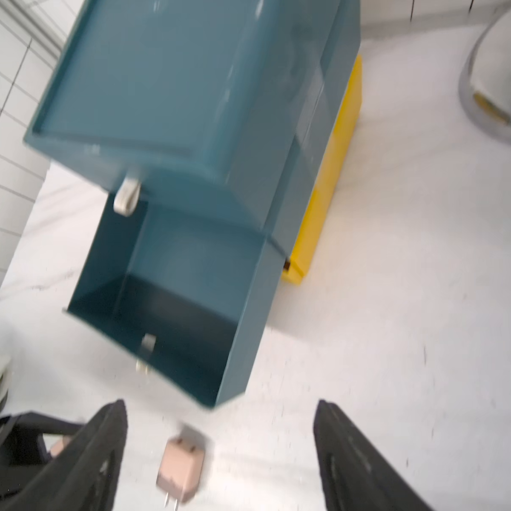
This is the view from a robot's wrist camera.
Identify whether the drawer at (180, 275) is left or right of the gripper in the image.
Left
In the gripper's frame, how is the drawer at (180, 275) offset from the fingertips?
Left 1.7 inches / down 2.4 inches / forward 7.5 inches
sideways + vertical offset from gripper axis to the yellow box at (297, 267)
Right 2.8 inches / down 1.8 inches
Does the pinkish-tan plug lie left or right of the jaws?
Left
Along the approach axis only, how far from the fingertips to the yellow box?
7.2 inches
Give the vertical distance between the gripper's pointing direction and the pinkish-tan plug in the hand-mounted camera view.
Down 9.0 inches
